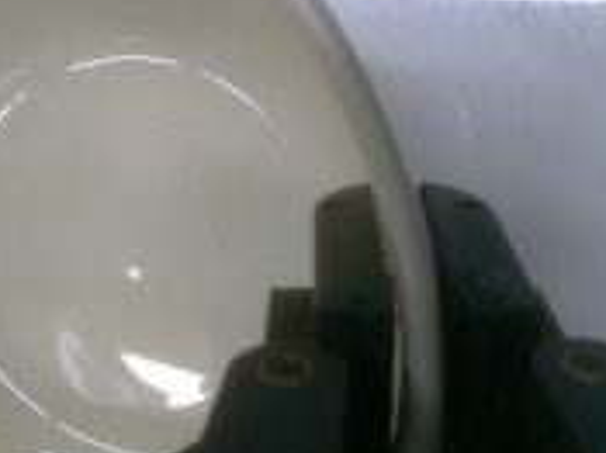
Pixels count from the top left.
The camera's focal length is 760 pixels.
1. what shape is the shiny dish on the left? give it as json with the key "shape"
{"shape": "round"}
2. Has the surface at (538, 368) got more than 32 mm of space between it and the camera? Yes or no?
yes
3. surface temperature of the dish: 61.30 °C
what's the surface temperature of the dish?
61.30 °C
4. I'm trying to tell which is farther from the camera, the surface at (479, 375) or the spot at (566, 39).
the spot at (566, 39)
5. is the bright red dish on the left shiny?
it's shiny, but the dish is cream or beige rather than red.
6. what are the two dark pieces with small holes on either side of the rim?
they're the fingers of a gripper.
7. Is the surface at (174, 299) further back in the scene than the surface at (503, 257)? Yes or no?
yes
